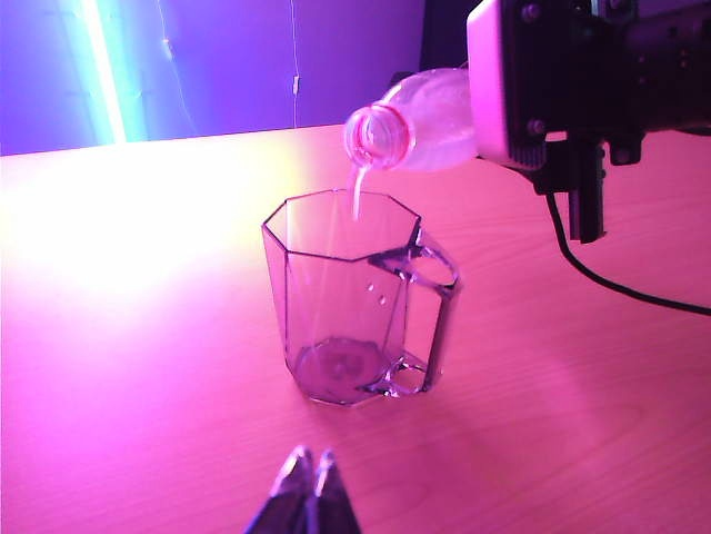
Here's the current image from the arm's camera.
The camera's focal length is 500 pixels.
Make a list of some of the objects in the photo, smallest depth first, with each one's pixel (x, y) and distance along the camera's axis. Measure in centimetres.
1. clear glass mug: [342, 284]; 23.7 cm
2. white tube light: [92, 18]; 150.5 cm

